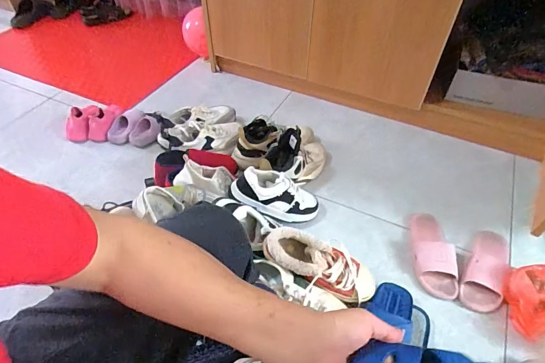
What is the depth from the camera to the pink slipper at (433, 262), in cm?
84.6
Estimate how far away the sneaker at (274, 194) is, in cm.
87.2
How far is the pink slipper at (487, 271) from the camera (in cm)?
81.2
